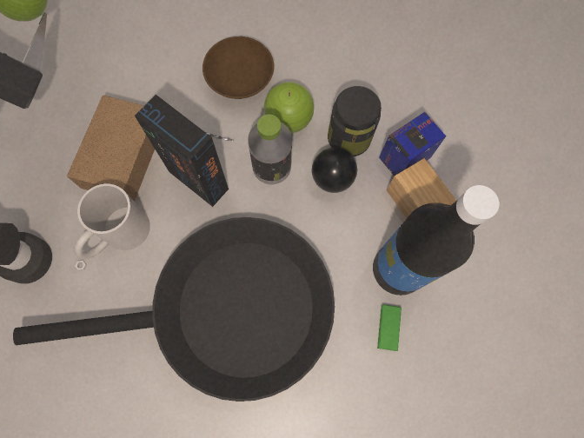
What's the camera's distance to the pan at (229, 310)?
The camera sees the pan at (229, 310) at a depth of 0.665 m.
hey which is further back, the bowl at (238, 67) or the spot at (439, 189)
As for the bowl at (238, 67) and the spot at (439, 189), the farther away is the bowl at (238, 67).
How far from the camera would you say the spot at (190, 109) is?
The z-distance from the camera to the spot at (190, 109) is 0.758 m.
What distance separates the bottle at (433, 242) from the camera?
In camera coordinates, the bottle at (433, 242) has a depth of 0.474 m.
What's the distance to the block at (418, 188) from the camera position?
The distance from the camera to the block at (418, 188) is 0.663 m.
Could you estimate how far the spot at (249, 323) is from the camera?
In this image, the depth of the spot at (249, 323) is roughly 0.661 m.
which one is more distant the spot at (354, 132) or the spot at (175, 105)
Of the spot at (354, 132) and the spot at (175, 105), the one with the larger depth is the spot at (175, 105).
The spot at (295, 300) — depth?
The spot at (295, 300) lies at roughly 0.671 m from the camera.
